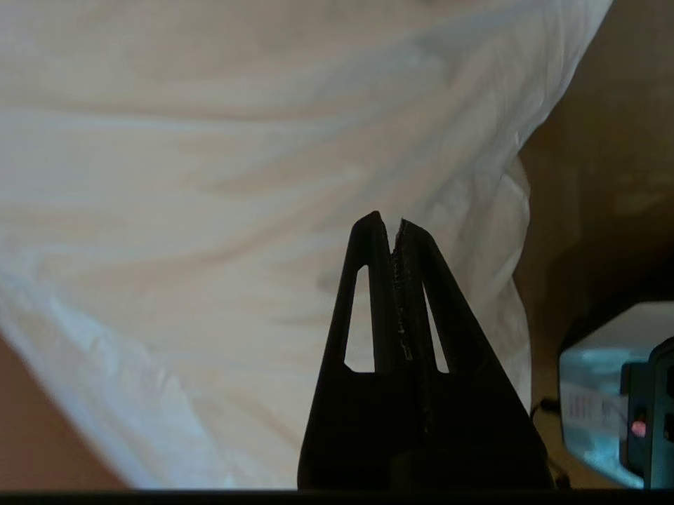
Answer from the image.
Operator: How far away does pixel 606,395 sit from the point where this was shot?
Robot: roughly 0.709 m
Operator: Depth estimate for pixel 351,118, please.
Robot: roughly 0.308 m
Operator: i need the depth for pixel 81,89
Robot: roughly 0.365 m
Operator: Guess how far the duvet at 225,176 is from the lens.
Robot: roughly 0.344 m
Operator: Could you work out the distance between the duvet at 225,176 and pixel 351,118?
Robot: roughly 0.105 m
